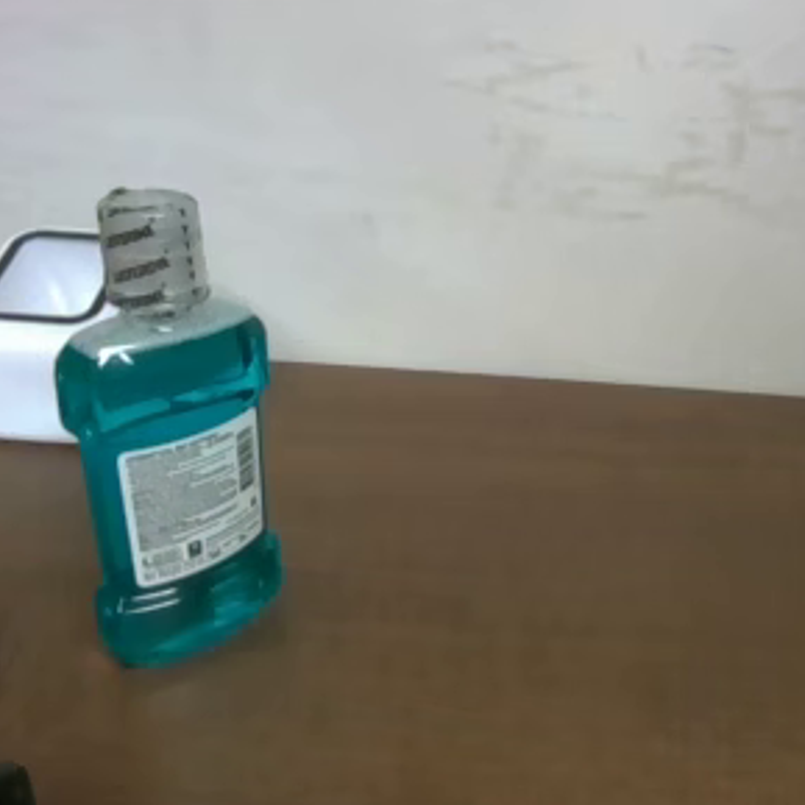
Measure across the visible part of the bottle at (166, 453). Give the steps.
True size ≈ 17.4 cm
Opposite edges: (150, 191), (180, 658)
Size in the image = √((180 − 150)² + (658 − 191)²) = 468 px
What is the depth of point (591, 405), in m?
0.601
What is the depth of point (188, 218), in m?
0.300
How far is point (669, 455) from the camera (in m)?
0.542
